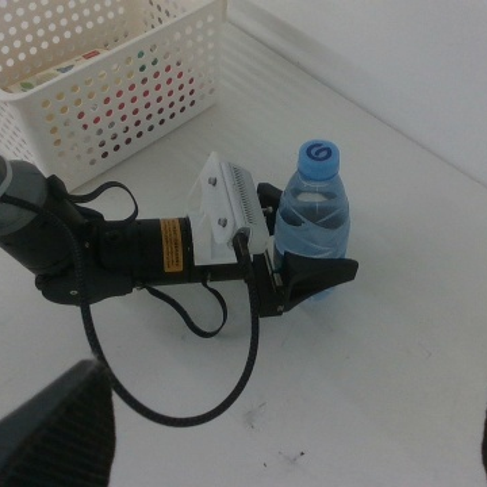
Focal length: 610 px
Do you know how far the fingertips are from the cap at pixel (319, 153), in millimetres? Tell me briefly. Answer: The cap at pixel (319, 153) lies roughly 348 millimetres from the fingertips.
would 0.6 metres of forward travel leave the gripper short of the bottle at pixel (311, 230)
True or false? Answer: false
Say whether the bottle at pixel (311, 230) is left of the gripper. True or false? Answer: false
